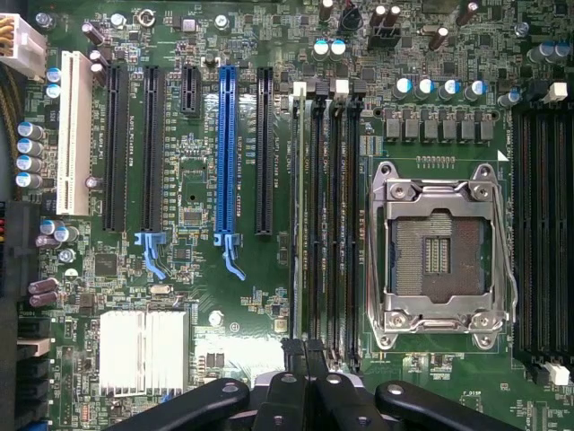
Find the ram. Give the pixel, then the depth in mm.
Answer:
[295, 215], 193 mm

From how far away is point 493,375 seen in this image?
7.64 inches

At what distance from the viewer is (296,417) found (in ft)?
0.255

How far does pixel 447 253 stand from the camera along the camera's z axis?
0.636 ft

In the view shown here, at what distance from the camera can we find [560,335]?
7.56 inches

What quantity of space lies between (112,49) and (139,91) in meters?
0.029

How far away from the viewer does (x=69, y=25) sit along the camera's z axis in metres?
0.197

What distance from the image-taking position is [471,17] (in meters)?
0.194

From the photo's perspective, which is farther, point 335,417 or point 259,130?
point 259,130

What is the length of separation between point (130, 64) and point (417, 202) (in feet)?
0.580

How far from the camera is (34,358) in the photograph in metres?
0.187

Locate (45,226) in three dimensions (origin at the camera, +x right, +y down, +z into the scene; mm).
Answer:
(-128, 4, 186)

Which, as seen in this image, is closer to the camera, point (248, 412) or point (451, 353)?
point (248, 412)

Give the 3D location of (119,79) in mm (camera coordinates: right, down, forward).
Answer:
(-90, -76, 190)

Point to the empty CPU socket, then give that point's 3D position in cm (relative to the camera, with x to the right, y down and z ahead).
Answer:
(439, 256), at (8.4, 2.0, 19.3)

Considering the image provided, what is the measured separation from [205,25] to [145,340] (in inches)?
6.93

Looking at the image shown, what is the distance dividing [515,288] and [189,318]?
17.8cm

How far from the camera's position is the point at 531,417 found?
0.636 feet
